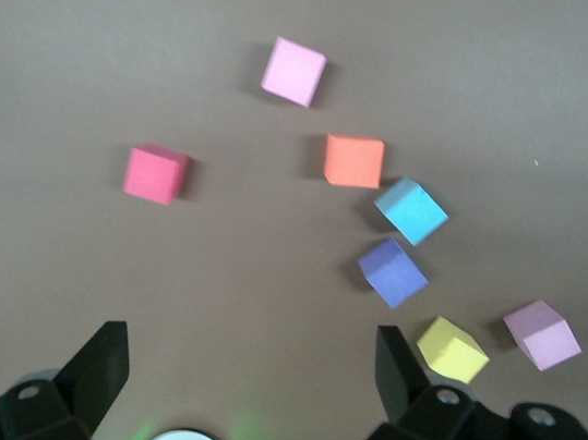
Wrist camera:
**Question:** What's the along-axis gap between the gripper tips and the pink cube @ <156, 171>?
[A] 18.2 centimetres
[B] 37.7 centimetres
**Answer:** [B]

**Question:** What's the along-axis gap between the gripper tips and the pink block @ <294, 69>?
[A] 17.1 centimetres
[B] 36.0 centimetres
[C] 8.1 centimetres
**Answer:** [B]

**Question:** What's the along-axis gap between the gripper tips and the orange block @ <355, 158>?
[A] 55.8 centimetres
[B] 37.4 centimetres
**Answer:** [B]

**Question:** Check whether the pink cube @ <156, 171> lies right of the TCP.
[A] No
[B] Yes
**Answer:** [A]

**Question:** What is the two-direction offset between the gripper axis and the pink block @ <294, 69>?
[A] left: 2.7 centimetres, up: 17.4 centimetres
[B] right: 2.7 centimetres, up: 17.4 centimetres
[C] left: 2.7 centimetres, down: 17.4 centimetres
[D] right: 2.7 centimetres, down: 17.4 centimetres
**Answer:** [B]

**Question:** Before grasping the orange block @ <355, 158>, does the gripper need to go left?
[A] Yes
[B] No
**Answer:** [B]

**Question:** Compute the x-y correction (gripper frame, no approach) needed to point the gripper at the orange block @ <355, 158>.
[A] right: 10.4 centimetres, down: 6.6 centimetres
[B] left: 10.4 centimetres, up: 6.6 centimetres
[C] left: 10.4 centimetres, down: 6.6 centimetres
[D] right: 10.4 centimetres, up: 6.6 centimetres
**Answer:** [D]

